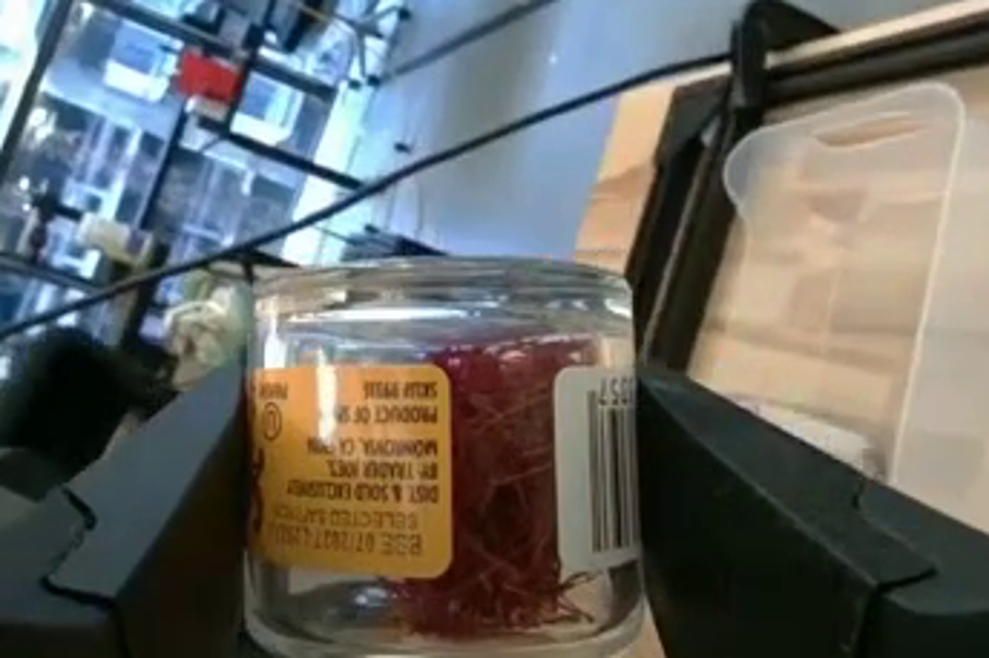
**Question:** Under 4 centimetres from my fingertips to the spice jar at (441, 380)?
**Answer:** Yes.

